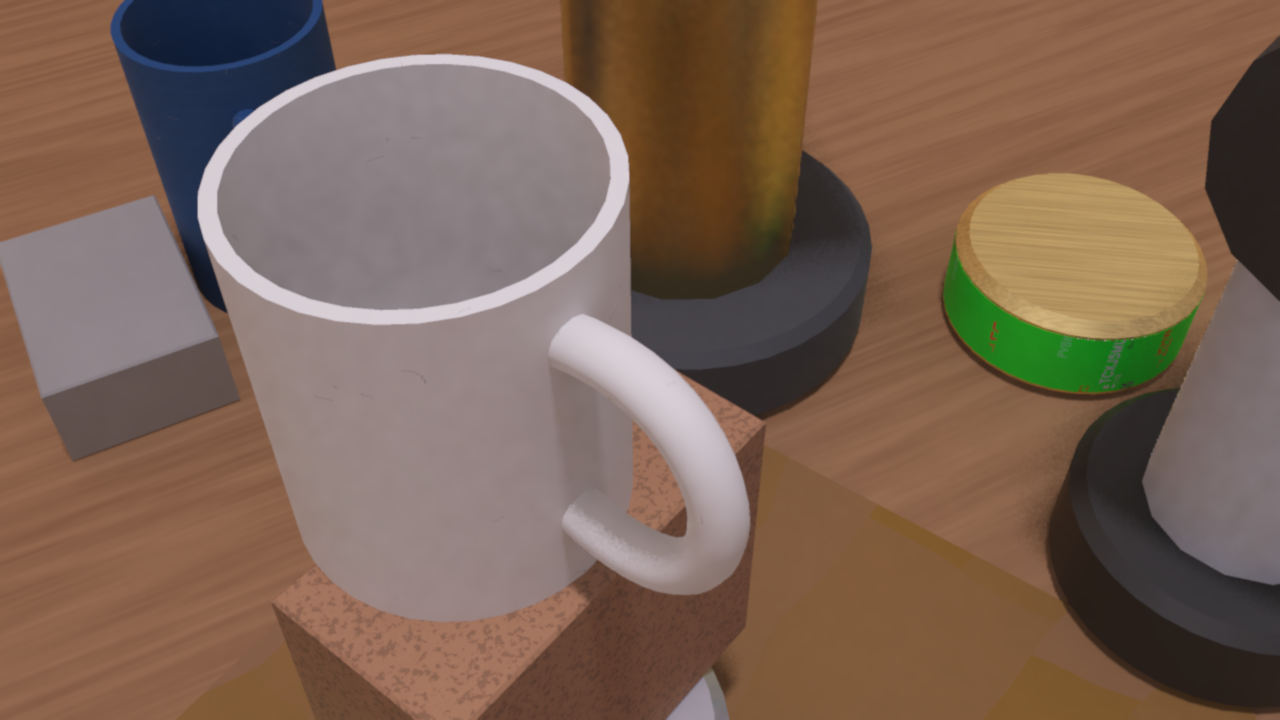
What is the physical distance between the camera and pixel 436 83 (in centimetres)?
23.8

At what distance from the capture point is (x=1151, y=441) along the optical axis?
0.386m

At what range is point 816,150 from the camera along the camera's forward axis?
0.542 meters

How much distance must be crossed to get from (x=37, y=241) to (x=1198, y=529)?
38.7 centimetres

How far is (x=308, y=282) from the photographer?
0.252 metres

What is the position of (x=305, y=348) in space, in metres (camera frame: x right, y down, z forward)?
(-0.051, -0.002, 0.197)

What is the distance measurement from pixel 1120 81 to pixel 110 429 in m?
0.440

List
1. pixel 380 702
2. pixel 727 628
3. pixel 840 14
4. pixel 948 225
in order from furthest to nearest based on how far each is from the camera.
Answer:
pixel 840 14, pixel 948 225, pixel 727 628, pixel 380 702

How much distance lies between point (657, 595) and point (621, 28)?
165 millimetres

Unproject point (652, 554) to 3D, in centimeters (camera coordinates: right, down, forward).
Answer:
(0.2, 3.4, 22.4)

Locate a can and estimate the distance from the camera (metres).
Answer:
[1073,283], 0.434 metres

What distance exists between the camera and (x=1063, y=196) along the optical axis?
1.527 ft

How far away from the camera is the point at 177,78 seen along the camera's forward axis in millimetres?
398

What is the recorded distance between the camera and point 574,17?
374 mm

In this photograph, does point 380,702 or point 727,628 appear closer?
point 380,702

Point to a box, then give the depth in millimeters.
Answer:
(114, 326), 426 millimeters

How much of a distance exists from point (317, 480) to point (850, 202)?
0.282 m

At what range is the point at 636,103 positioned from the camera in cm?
37.6

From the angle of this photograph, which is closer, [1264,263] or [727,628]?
[1264,263]
